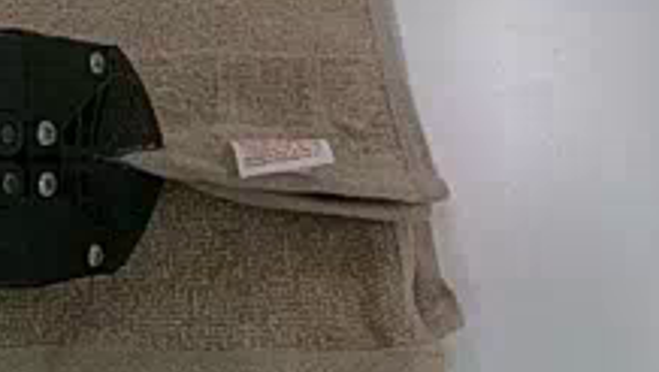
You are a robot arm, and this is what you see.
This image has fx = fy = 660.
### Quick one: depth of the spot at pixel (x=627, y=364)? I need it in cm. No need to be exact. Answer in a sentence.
I'd estimate 22 cm.

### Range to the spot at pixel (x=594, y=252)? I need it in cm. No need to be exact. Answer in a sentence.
The camera is 24 cm from the spot at pixel (x=594, y=252).

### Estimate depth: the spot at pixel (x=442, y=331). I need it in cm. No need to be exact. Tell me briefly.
Close to 21 cm.

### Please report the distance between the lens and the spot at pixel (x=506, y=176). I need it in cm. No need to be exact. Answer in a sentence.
It's 25 cm away.

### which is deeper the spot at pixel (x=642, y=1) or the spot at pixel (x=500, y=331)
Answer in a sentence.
The spot at pixel (x=642, y=1), it's more distant.

